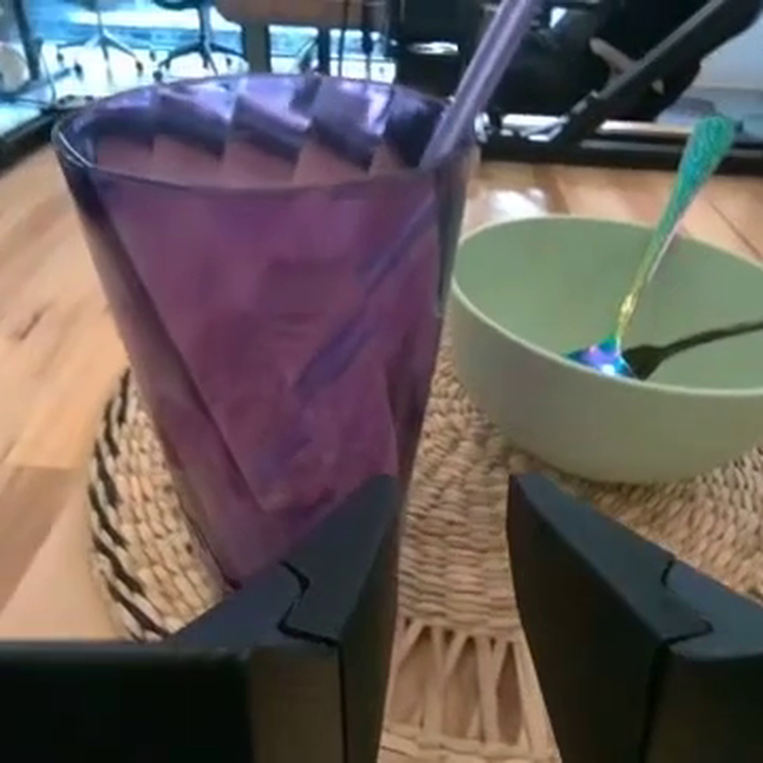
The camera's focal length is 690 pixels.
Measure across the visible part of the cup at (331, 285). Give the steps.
Actual size: about 7.8 cm
Edge pixels: (130, 355), (454, 243)
Size in pixels = sqrt((454 - 130)^2 + (355 - 243)^2) = 343 px
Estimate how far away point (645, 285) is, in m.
0.33
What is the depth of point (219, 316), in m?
0.14
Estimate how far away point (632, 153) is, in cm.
69.8
